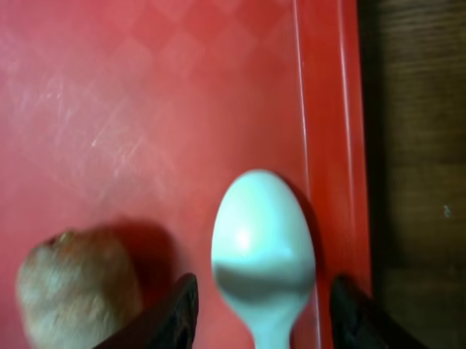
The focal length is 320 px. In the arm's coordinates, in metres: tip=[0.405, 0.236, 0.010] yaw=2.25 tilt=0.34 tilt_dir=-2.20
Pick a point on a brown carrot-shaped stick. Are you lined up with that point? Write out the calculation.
Brown carrot-shaped stick: at (78, 285)
Where the gripper would land: (264, 283)
Gap right in the image ≈ -0.050 m
Gap up in the image ≈ 0.005 m
Image right, in the arm's axes = (cos(yaw), sin(yaw)) = (cos(2.25), sin(2.25)) = (-0.628, 0.778)
Image up, in the arm's axes = (-sin(yaw), cos(yaw)) = (-0.778, -0.628)
Move = gap right × image right + gap up × image up = -0.050 × (-0.628, 0.778) + 0.005 × (-0.778, -0.628) = (0.028, -0.042) m
Goal = tip + move = (0.405, 0.236) + (0.028, -0.042) = (0.433, 0.194) m
Distance to move = √(0.028² + (-0.042)²) = 0.050 m
Lined up (within 0.02 m)? 0.050 ≥ 0.02, so no
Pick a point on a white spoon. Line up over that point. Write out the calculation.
White spoon: at (262, 237)
Where the gripper would land: (264, 283)
Gap right in the image ≈ -0.001 m
Gap up in the image ≈ 0.015 m
Image right, in the arm's axes = (cos(yaw), sin(yaw)) = (cos(2.25), sin(2.25)) = (-0.628, 0.778)
Image up, in the arm's axes = (-sin(yaw), cos(yaw)) = (-0.778, -0.628)
Move = gap right × image right + gap up × image up = -0.001 × (-0.628, 0.778) + 0.015 × (-0.778, -0.628) = (-0.011, -0.010) m
Goal = tip + move = (0.405, 0.236) + (-0.011, -0.010) = (0.394, 0.226) m
Distance to move = √((-0.011)² + (-0.010)²) = 0.015 m
Lined up before the move (within 0.02 m)? 0.015 < 0.02, so yes
